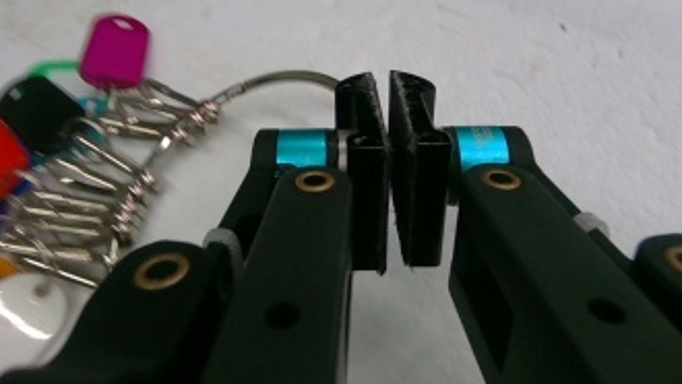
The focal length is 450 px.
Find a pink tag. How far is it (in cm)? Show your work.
Pixel: (112, 65)
Opposite edges: (88, 45), (144, 60)
Size in the image = √((144 - 88)² + (60 - 45)²) = 58 px
Actual size ≈ 2.3 cm
Distance = focal length × actual size / size in the image = 450 × 2.3 / 58 = 17.8 cm
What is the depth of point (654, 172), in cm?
12.7
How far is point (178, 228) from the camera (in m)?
0.14
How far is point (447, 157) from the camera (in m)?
0.08
